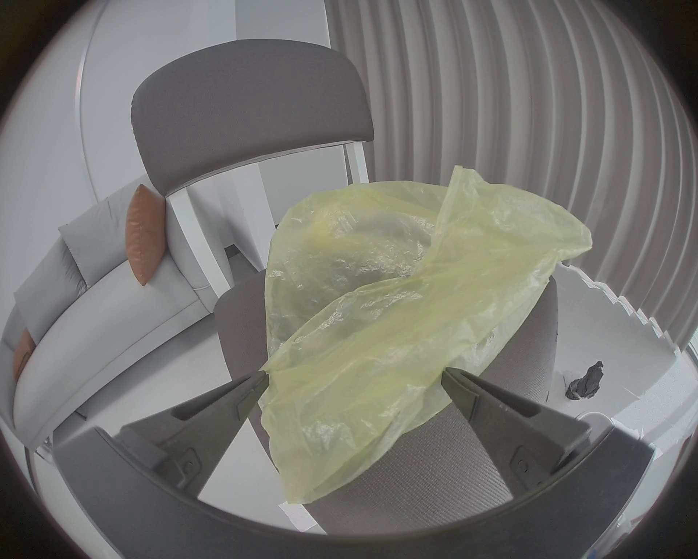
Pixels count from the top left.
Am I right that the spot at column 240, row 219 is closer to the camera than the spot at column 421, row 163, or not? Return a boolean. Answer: True
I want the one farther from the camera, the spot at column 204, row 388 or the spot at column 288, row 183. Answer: I think the spot at column 288, row 183.
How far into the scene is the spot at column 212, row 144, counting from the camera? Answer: Roughly 173 mm from the viewpoint.
